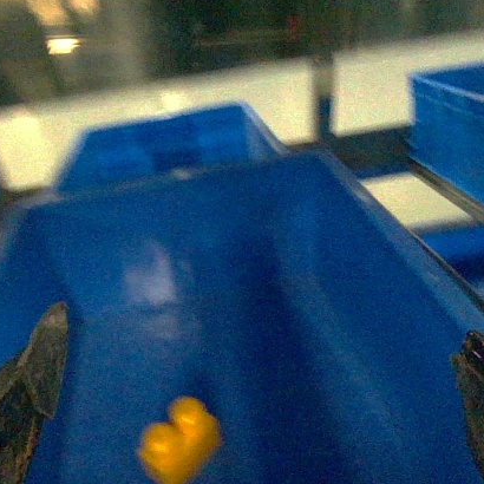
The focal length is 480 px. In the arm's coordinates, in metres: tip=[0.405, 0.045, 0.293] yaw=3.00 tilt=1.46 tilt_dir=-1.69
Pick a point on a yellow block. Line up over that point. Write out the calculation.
Yellow block: pixel (178, 440)
Going straight down, the gripper lands: below the image
Error right in the image ≈ -0.080 m
Error up in the image ≈ 0.142 m
Image right, in the arm's axes = (cos(yaw), sin(yaw)) = (cos(3.00), sin(3.00)) = (-0.990, 0.141)
Image up, in the arm's axes = (-sin(yaw), cos(yaw)) = (-0.141, -0.990)
Move = error right × image right + error up × image up = -0.080 × (-0.990, 0.141) + 0.142 × (-0.141, -0.990) = (0.059, -0.152) m
New position = tip + move = (0.405, 0.045) + (0.059, -0.152) = (0.464, -0.107) m
Distance to move = √(0.059² + (-0.152)²) = 0.163 m
Lined up before the move (within 0.02 m)? 0.163 ≥ 0.02, so no
